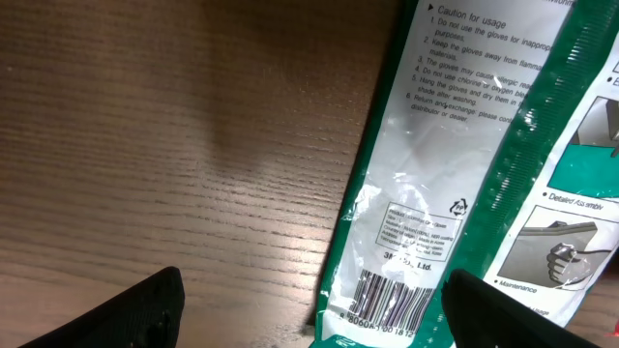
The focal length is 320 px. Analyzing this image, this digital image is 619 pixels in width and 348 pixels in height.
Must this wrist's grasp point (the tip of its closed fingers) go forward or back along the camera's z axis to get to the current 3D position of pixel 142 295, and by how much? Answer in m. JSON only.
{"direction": "back", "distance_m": 0.018}

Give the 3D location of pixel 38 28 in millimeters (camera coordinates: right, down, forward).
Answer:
(-104, -56, 119)

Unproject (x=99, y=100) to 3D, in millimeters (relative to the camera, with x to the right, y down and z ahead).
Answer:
(-87, -31, 128)

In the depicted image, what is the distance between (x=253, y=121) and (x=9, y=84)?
0.099 m

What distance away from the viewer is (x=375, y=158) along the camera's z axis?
0.131m

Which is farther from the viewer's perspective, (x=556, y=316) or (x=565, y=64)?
(x=556, y=316)

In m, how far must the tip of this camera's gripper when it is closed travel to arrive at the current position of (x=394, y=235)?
0.060

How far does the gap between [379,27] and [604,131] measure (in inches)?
3.80

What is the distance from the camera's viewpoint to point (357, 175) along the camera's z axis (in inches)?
5.37

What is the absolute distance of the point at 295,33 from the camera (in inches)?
4.74

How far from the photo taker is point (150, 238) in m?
0.151

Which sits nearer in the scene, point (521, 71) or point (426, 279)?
point (521, 71)

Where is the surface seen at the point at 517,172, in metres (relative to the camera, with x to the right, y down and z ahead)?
(0.085, -0.001, 0.128)

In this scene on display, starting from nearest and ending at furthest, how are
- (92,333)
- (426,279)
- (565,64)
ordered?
(92,333) → (565,64) → (426,279)

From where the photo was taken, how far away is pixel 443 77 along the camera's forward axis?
0.118m

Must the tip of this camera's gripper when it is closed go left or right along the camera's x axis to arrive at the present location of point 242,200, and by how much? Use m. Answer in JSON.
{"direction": "left", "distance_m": 0.031}

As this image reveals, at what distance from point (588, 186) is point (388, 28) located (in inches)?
4.14

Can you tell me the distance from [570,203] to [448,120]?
0.066 metres

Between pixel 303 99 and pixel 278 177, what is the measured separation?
3.6cm

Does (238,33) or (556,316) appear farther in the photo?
(556,316)

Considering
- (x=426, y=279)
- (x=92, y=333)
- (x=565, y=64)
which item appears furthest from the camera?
(x=426, y=279)

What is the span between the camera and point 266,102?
0.129 m

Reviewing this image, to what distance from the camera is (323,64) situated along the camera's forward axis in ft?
0.408

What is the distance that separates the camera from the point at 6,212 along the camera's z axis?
14.5cm

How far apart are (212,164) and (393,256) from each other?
0.301ft

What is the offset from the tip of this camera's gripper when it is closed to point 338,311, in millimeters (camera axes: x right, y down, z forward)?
(15, 34, 60)

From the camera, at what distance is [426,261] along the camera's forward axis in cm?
14.3
